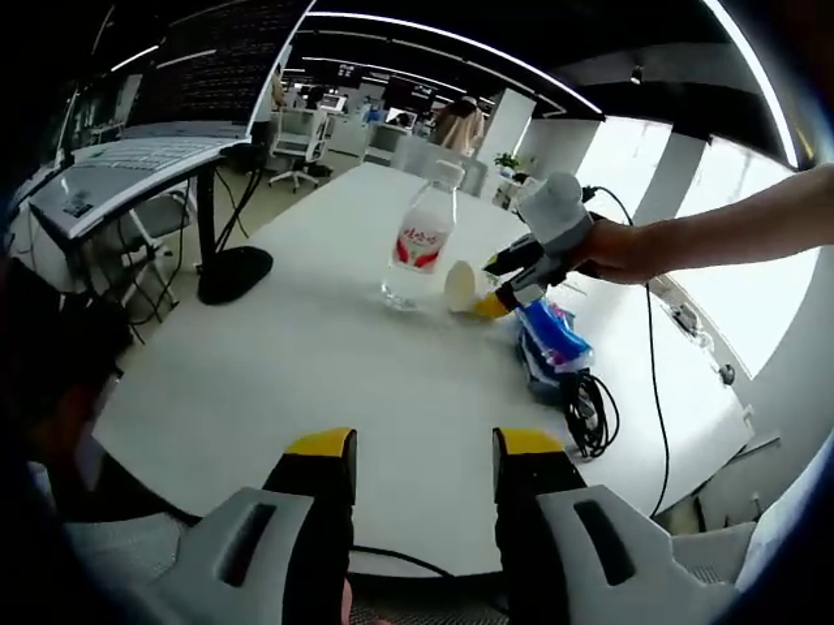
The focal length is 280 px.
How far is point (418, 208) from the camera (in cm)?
26.0
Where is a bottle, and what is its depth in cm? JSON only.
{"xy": [426, 227], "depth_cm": 26.4}
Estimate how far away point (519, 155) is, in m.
5.414
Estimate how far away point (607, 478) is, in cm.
21.7
